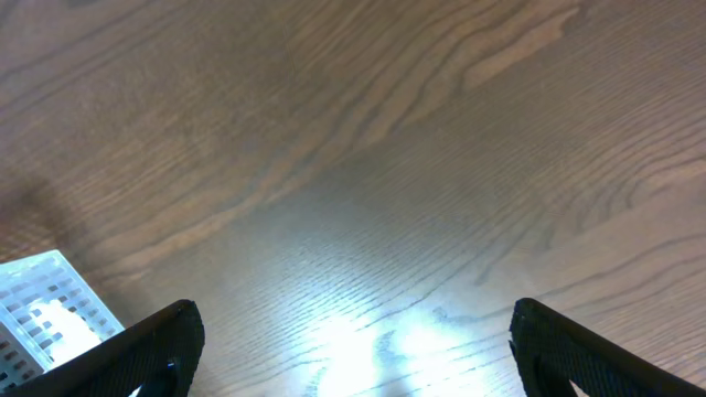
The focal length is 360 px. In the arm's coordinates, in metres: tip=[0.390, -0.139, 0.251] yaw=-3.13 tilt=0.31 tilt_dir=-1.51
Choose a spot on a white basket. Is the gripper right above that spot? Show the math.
White basket: at (57, 321)
Where the gripper would land: (355, 199)
Offset right in the image ≈ -0.270 m
Offset up in the image ≈ -0.109 m
Image right, in the arm's axes = (cos(yaw), sin(yaw)) = (cos(-3.13), sin(-3.13)) = (-1.000, -0.012)
Image up, in the arm's axes = (-sin(yaw), cos(yaw)) = (0.012, -1.000)
Move = offset right × image right + offset up × image up = -0.270 × (-1.000, -0.012) + (-0.109) × (0.012, -1.000) = (0.269, 0.112) m
New position = tip + move = (0.390, -0.139) + (0.269, 0.112) = (0.659, -0.027) m
Length of the move = √(0.269² + 0.112²) = 0.291 m
Lined up (within 0.02 m)? 0.291 ≥ 0.02, so no
